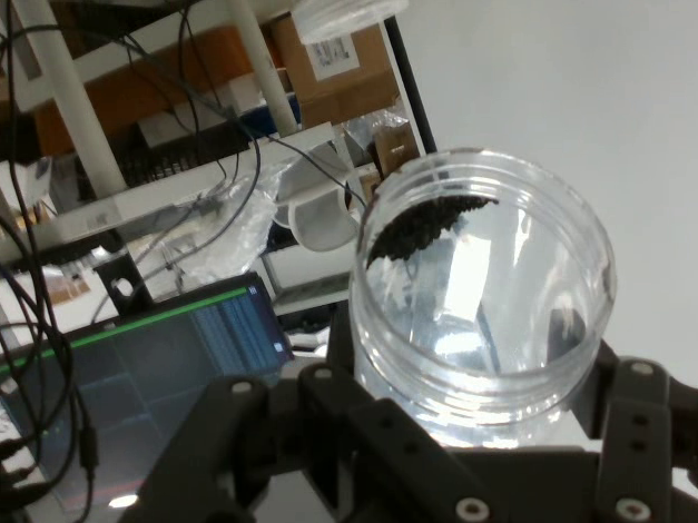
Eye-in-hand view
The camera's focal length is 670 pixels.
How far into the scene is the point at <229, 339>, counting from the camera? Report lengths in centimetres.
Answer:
115.2
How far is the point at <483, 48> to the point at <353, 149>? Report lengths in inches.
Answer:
100.4
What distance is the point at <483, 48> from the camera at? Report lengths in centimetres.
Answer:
114.0
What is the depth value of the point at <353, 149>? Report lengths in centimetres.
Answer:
366.8
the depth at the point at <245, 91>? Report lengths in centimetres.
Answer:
136.2
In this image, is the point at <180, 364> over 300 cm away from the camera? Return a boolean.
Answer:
false
